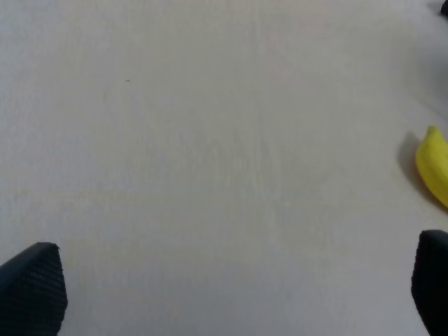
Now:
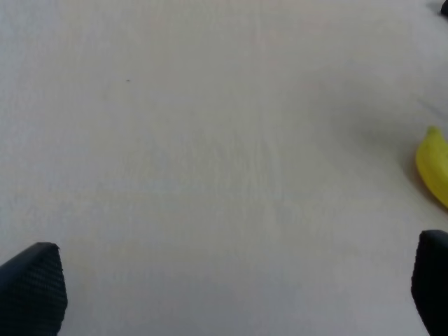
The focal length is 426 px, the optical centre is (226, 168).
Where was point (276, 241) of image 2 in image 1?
[276, 241]
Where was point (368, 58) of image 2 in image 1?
[369, 58]
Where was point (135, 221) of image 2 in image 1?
[135, 221]
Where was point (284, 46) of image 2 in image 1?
[284, 46]
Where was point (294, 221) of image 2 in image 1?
[294, 221]
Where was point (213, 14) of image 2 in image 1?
[213, 14]
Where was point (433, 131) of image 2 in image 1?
[433, 130]
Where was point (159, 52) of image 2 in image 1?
[159, 52]
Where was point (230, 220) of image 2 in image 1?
[230, 221]
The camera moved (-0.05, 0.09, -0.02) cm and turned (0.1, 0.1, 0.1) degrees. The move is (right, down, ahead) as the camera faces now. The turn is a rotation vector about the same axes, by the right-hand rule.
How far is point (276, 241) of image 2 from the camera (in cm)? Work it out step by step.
In image 1: (276, 241)
Lens distortion: small
With the camera's turn undone = (276, 241) rotated by (-0.1, -0.1, -0.1) degrees = (275, 242)
Disparity in x = 275 - 276 = -1 px, too small to triangulate
Depth by eye ~ 36.1 cm
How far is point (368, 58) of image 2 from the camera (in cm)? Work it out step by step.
In image 1: (369, 58)
Lens distortion: small
With the camera's turn undone = (369, 58) rotated by (-0.1, -0.1, -0.1) degrees = (368, 59)
Disparity in y = 59 - 58 = 1 px, too small to triangulate
Depth by eye ~ 47.8 cm
